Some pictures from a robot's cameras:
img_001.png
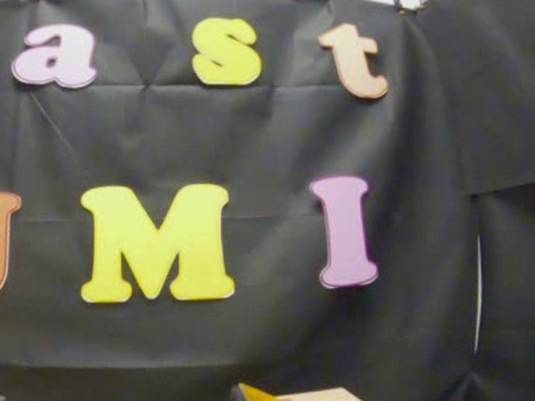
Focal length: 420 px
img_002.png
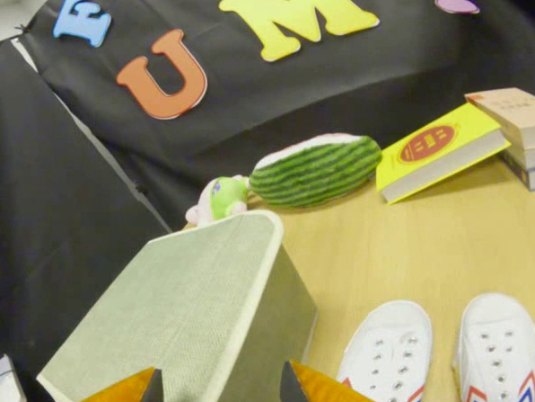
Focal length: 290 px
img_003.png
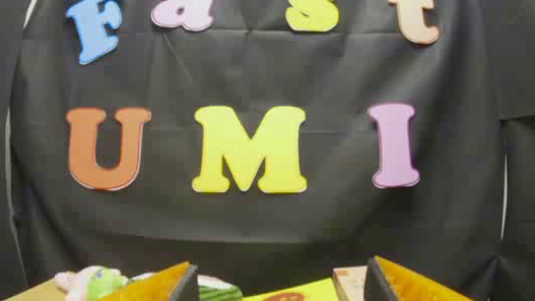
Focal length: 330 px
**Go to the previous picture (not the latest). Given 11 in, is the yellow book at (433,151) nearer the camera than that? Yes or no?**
No

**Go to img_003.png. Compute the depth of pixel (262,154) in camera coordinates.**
Pixel (262,154) sits about 38.3 in away.

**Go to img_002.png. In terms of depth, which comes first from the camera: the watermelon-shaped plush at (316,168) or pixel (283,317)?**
It's pixel (283,317).

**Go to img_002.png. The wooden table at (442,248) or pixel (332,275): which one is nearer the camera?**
It looks like the wooden table at (442,248) is nearer.

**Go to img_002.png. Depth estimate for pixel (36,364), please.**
That's 24.8 in.

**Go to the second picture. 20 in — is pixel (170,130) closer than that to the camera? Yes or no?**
No

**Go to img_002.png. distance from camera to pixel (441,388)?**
Estimated at 7.0 in.

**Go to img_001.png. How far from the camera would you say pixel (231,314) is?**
The depth is 36.1 in.

